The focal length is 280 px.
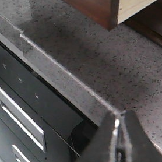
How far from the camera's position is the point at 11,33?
40.2 cm

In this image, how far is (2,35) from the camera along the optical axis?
46.5 centimetres

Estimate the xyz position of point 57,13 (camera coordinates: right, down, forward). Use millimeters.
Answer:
(-33, -97, 410)

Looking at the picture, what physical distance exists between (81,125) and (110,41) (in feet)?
0.419

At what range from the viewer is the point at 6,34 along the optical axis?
419mm

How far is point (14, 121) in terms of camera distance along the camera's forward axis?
71.1cm

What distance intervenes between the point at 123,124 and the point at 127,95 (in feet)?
0.697

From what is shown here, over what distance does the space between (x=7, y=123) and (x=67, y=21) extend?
17.86 inches

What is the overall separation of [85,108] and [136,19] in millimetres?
135

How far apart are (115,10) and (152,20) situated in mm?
165

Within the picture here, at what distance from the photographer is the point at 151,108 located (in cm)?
29.7

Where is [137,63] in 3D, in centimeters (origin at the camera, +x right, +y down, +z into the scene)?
(6.8, -2.0, 34.2)

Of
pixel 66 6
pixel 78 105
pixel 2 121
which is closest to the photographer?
pixel 78 105

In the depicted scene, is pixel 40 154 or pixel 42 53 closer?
pixel 42 53

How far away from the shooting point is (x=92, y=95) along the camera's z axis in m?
0.313

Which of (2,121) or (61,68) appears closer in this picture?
(61,68)

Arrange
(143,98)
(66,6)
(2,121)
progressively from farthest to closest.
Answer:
1. (2,121)
2. (66,6)
3. (143,98)

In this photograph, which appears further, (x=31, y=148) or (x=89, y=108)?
(x=31, y=148)

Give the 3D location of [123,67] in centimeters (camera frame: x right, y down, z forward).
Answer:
(5.0, -1.6, 33.7)

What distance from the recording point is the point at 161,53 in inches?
13.91

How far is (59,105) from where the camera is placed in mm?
439

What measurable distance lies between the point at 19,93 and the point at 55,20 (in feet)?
0.703

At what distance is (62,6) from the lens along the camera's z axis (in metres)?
0.421
